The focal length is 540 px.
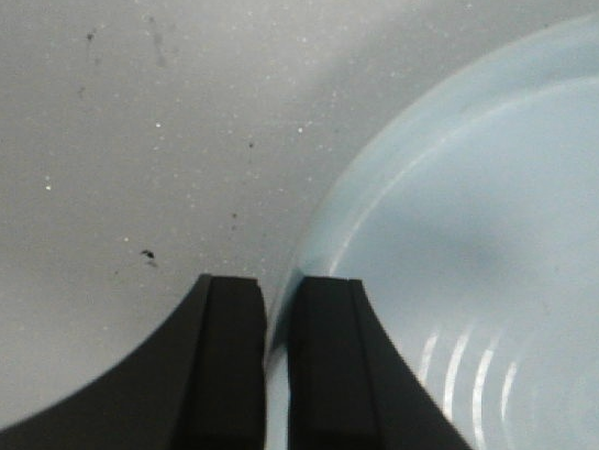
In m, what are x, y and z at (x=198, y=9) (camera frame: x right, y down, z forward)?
(-0.023, -0.049, 0.120)

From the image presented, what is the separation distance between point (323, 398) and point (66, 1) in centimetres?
10.2

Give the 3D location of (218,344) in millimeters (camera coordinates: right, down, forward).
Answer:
(-14, 20, 90)

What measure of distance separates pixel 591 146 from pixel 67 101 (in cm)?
12.2

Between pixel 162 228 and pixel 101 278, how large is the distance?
19 millimetres

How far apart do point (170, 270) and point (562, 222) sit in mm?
94

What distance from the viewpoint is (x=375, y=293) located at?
0.441 feet

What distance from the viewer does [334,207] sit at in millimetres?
130

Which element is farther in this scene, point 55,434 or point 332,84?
point 332,84

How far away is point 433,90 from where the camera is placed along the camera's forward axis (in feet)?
0.412

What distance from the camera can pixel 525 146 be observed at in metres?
0.128

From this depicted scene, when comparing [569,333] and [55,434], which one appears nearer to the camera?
[55,434]

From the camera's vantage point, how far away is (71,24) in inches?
4.73

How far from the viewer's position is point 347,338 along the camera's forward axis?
9.6 centimetres

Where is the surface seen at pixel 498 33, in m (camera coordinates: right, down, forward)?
(0.045, -0.044, 0.124)

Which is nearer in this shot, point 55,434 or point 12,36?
point 55,434

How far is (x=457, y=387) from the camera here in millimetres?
139

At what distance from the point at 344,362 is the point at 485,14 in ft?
0.280

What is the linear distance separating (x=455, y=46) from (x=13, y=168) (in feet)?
0.349

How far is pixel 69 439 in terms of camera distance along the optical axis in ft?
0.205

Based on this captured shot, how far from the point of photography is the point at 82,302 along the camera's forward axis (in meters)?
0.129
